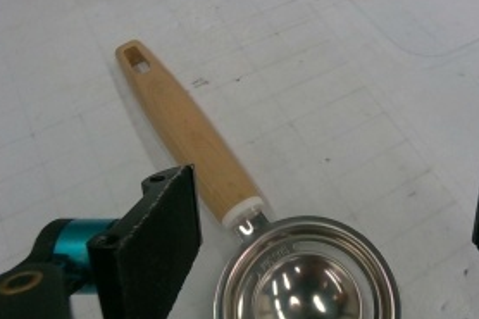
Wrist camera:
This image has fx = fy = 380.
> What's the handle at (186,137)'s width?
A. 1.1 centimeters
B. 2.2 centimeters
B.
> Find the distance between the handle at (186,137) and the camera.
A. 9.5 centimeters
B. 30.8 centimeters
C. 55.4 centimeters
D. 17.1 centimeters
D.
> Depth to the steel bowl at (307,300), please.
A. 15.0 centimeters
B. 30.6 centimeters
A.
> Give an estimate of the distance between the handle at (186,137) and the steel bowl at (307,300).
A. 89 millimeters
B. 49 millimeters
A.
